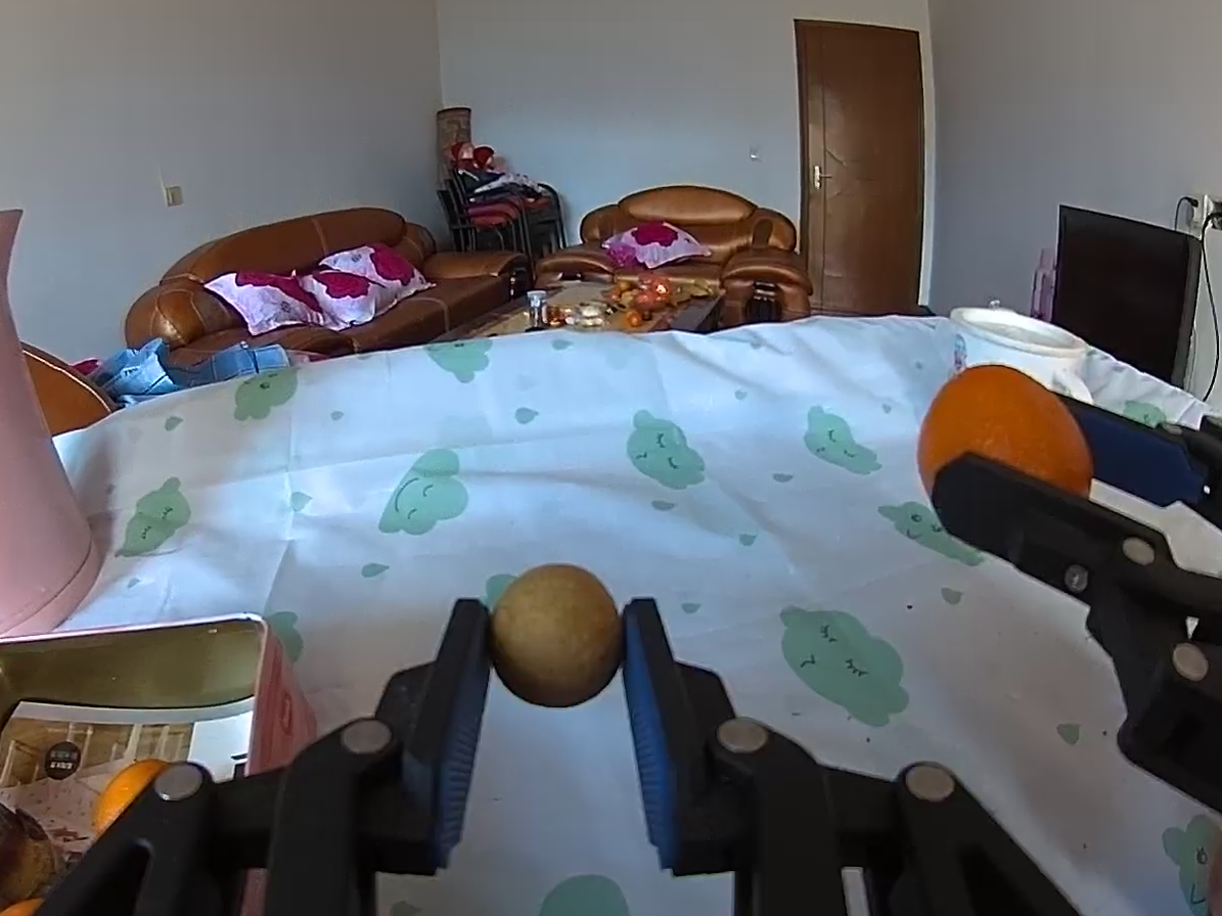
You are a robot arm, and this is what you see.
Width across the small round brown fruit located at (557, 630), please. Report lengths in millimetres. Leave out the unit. 23
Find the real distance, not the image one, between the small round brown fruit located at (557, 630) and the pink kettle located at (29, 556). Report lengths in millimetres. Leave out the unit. 302
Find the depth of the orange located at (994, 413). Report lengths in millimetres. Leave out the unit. 110
